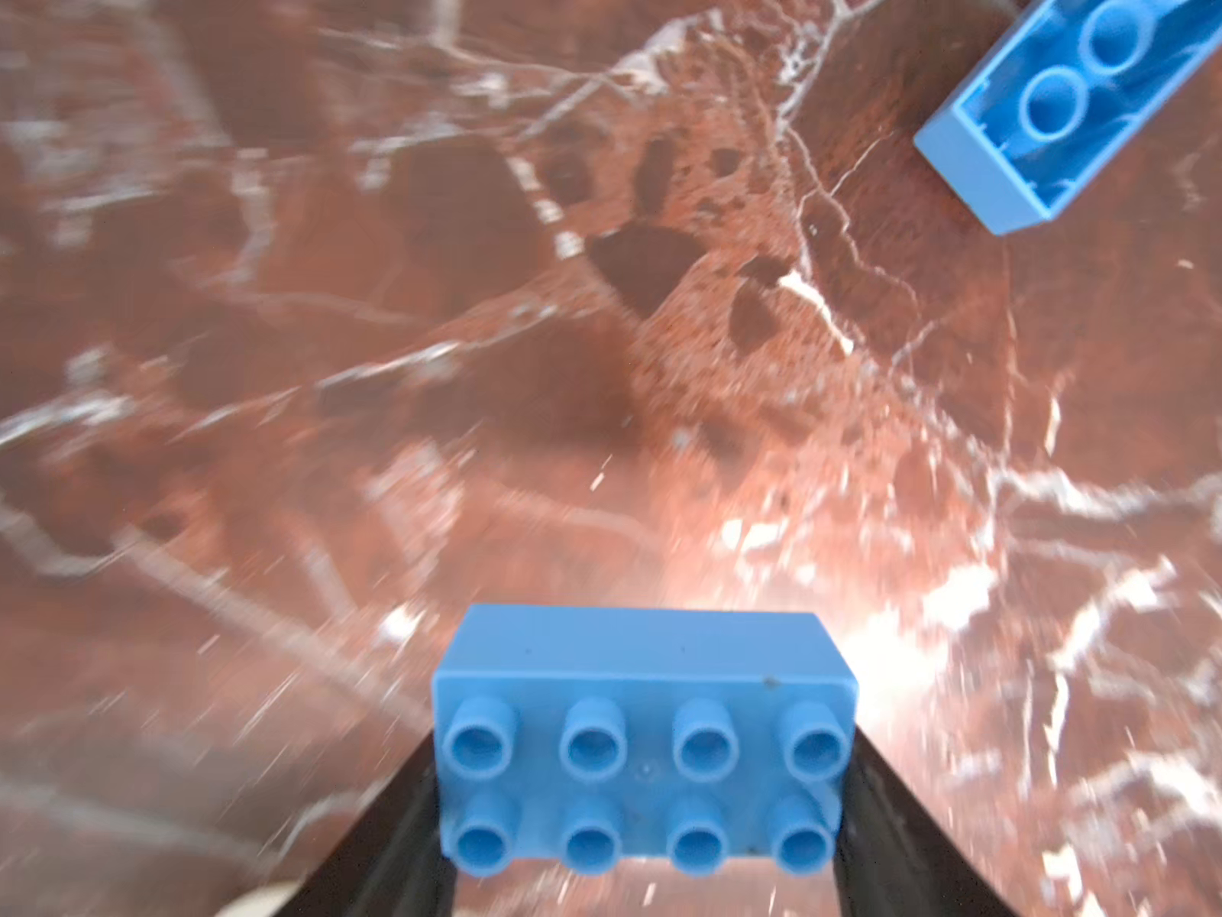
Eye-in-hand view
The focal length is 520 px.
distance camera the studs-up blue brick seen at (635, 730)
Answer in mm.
77

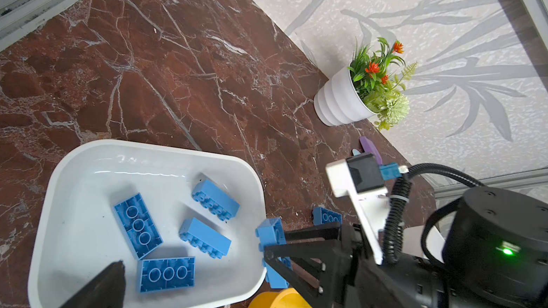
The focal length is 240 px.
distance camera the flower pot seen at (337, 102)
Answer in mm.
535

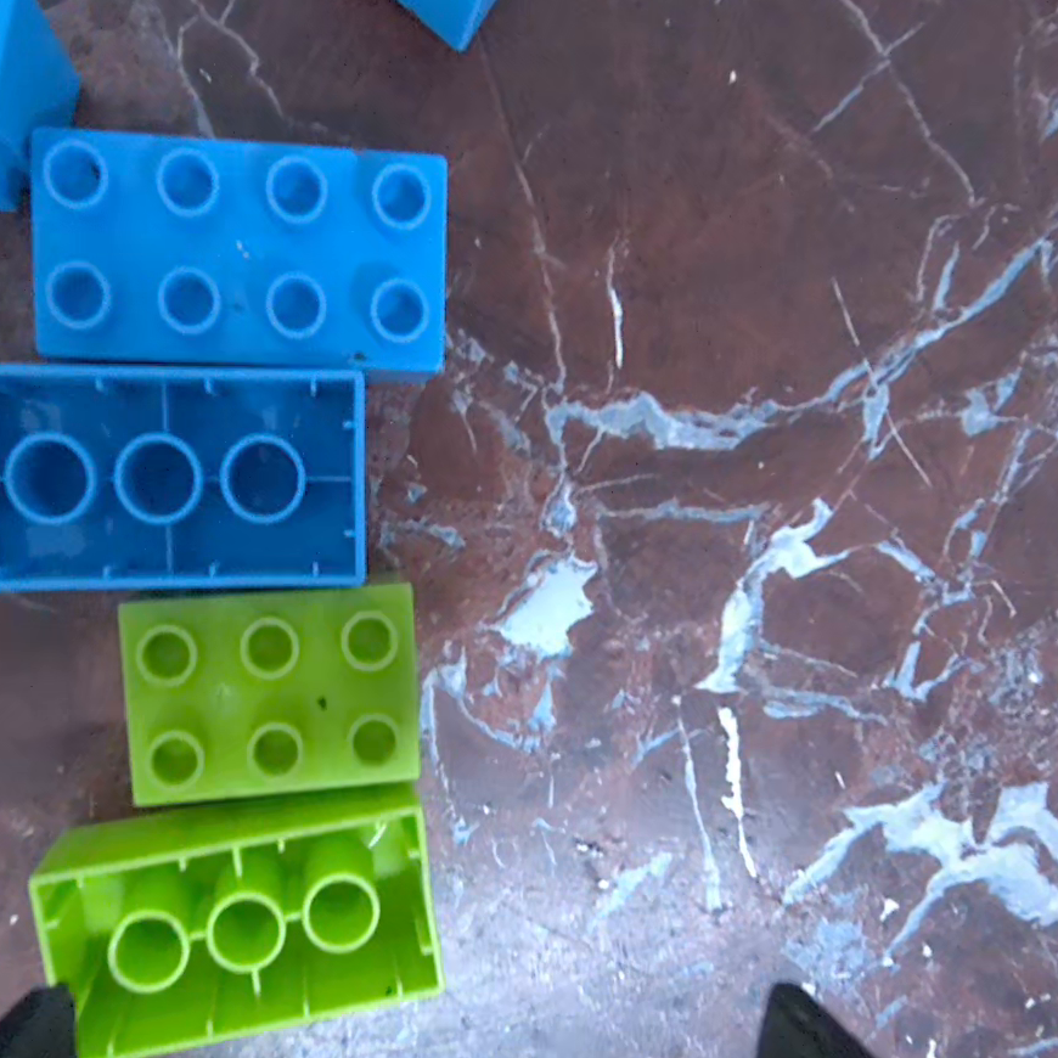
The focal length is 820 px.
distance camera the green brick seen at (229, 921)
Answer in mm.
142

